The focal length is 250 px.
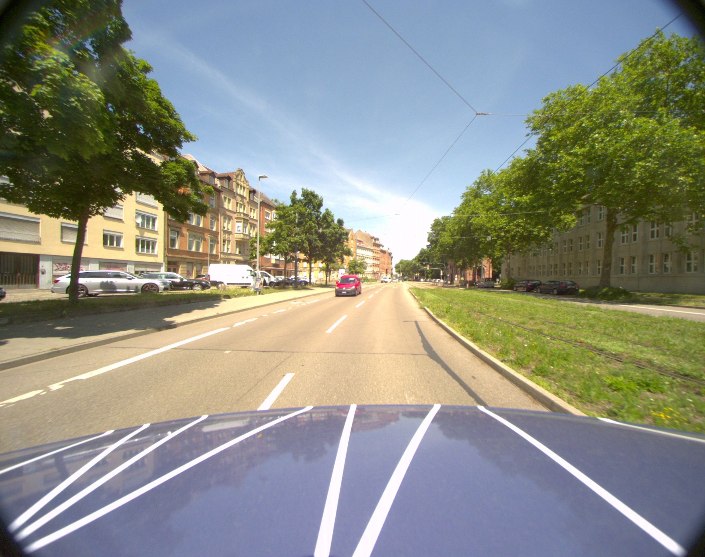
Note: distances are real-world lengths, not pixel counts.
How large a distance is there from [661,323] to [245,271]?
1062 inches

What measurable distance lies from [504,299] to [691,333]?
9197mm

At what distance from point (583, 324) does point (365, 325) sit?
673 cm

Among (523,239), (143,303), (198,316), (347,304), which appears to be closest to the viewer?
(198,316)

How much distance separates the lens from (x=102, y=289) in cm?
1318

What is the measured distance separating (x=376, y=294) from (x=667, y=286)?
90.3 feet

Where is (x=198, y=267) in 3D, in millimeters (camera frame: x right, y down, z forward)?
(-21929, -1990, 34963)

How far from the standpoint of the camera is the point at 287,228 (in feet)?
72.7

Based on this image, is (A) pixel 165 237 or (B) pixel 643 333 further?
(A) pixel 165 237

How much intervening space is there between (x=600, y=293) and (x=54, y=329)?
29.2 metres

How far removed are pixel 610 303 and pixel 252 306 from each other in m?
21.2

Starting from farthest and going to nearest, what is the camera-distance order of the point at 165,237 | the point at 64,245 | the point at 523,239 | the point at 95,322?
the point at 523,239 → the point at 165,237 → the point at 64,245 → the point at 95,322

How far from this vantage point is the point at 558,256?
3951 cm

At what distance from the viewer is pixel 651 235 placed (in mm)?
25837

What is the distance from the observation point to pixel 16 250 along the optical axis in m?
17.8

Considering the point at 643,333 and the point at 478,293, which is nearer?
the point at 643,333

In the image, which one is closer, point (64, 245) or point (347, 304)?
point (347, 304)

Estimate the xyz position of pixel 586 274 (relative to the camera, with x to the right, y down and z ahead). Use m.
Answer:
(31.87, -0.97, 33.99)

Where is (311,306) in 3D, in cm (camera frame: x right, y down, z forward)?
(-246, 145, 1421)

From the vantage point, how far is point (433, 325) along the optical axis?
8.32 metres

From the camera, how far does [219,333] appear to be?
297 inches

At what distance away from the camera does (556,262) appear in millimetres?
40255

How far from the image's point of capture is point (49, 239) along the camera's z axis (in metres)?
19.5
